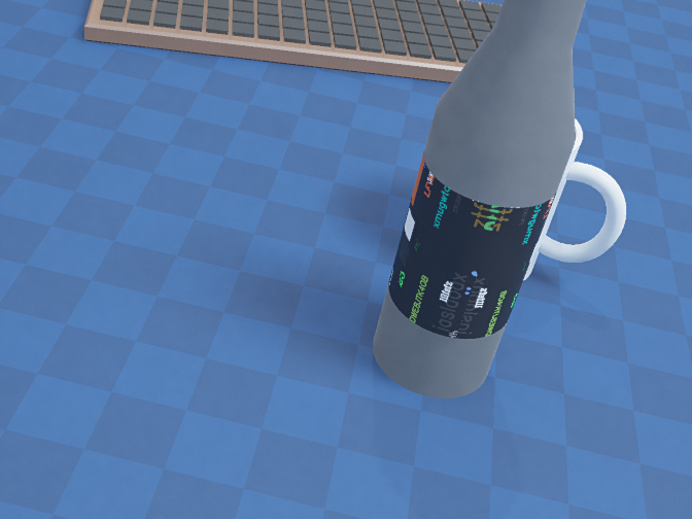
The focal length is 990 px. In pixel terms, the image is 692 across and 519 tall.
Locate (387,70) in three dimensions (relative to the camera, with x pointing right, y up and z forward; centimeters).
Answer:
(3.1, 14.0, 73.3)

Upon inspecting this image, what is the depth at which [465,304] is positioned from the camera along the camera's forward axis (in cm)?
44.4

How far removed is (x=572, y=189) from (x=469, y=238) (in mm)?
255

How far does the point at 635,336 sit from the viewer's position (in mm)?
547

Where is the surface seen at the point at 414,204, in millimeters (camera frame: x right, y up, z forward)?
(30, 25, 441)

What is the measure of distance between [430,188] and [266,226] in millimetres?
163

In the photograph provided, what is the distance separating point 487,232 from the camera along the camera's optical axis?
1.377 ft

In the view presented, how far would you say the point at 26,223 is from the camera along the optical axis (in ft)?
1.733

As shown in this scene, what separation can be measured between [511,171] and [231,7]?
0.414 metres

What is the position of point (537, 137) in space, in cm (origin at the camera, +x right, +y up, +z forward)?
(7.6, 4.9, 39.6)

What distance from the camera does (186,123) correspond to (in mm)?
637

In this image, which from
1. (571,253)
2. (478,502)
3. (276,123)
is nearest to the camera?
(478,502)

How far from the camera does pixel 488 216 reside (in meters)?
0.415

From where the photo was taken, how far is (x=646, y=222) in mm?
640

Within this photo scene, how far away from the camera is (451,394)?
18.96 inches

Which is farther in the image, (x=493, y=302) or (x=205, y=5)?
(x=205, y=5)

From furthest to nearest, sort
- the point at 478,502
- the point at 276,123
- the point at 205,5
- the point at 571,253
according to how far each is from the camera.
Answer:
the point at 205,5 → the point at 276,123 → the point at 571,253 → the point at 478,502

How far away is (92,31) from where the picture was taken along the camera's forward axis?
693mm

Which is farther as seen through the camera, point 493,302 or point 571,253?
point 571,253

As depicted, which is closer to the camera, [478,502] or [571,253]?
[478,502]

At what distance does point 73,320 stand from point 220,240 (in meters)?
0.103

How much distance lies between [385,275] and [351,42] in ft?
0.821

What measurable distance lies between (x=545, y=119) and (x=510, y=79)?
0.022 metres
